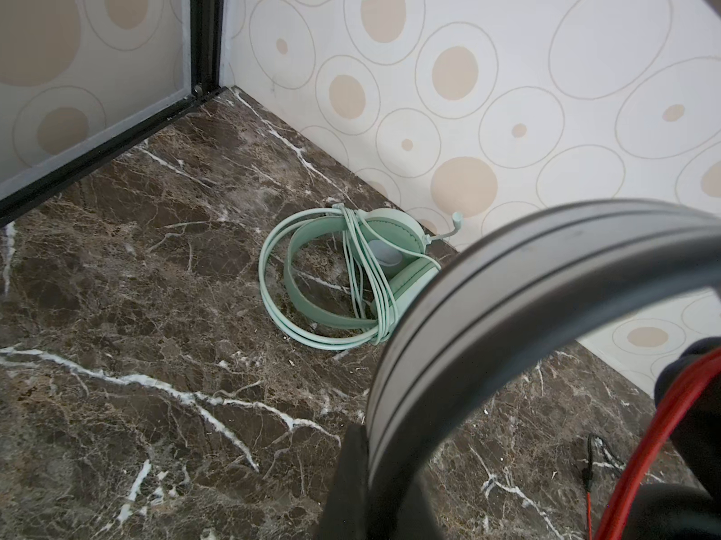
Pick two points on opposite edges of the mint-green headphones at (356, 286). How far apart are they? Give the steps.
True size ≈ 16.1 cm
Opposite edges: (352, 347), (362, 210)
Apparent size = sqrt((362 - 352)^2 + (347 - 210)^2) = 137 px
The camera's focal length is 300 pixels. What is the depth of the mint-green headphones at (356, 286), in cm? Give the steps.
Depth = focal length * true size / apparent size = 300 * 16.1 / 137 = 35.3 cm
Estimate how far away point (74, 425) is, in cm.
24.3
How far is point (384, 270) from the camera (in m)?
0.385
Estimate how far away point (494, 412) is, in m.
0.443
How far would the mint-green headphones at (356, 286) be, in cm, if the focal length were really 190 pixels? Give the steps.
Depth = focal length * true size / apparent size = 190 * 16.1 / 137 = 22.3 cm
